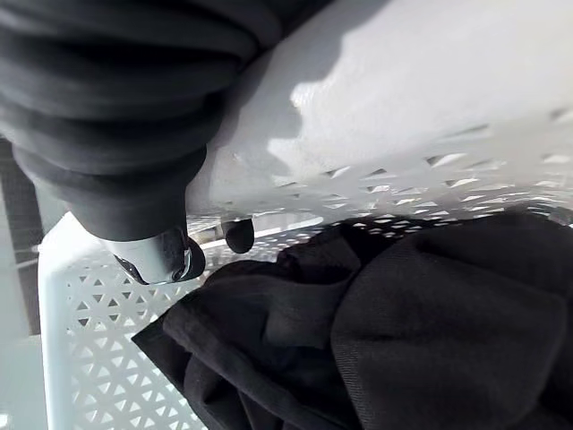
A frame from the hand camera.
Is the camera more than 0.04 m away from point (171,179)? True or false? true
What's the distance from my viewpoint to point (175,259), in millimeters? About 103 mm.
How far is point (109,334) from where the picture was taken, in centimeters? Roughly 16.9 cm.
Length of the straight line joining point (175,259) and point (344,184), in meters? Looks like 0.068 m.
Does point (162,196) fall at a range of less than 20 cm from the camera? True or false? true
